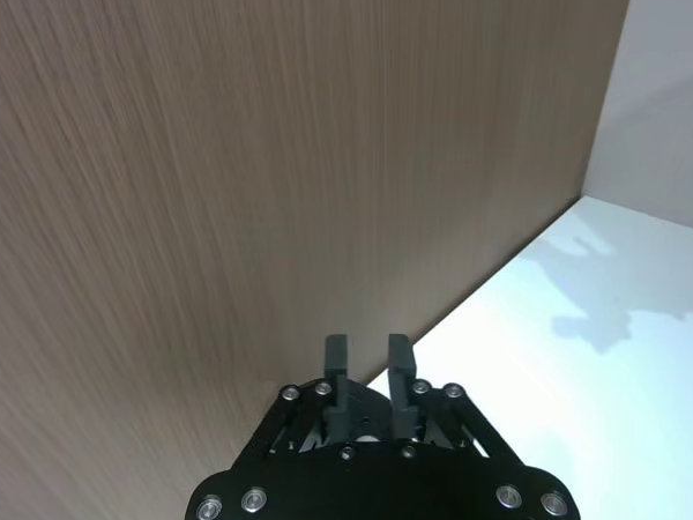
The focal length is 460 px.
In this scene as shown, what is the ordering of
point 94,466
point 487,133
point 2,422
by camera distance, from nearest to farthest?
point 2,422 → point 94,466 → point 487,133

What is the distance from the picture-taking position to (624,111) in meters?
0.576

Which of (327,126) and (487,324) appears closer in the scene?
(327,126)

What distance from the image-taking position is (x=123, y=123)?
18.8 centimetres

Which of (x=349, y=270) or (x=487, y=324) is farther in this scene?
(x=487, y=324)

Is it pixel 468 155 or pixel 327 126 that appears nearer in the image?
pixel 327 126

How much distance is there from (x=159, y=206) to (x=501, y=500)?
0.602 feet

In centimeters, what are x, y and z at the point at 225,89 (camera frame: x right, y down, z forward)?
(-5.7, -8.1, 21.4)

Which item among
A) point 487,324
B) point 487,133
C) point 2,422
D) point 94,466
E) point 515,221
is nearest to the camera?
point 2,422

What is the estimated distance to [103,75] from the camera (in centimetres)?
17.6

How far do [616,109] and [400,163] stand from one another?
0.420 m

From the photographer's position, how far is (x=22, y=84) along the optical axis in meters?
0.160

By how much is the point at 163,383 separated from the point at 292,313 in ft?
0.306

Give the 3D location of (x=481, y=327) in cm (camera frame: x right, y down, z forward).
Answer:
(13.8, 6.9, 46.6)

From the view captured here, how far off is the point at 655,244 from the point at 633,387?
0.261m

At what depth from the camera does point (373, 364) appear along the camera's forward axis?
0.423m

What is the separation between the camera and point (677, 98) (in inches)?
20.94

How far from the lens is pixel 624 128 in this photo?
23.10 inches

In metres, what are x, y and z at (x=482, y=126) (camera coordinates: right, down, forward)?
(0.117, -0.115, 0.390)

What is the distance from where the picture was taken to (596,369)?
0.419m

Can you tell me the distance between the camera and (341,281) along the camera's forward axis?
13.28 inches

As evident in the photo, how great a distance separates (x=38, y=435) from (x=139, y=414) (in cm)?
4.9

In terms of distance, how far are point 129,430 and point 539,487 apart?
21.9 cm
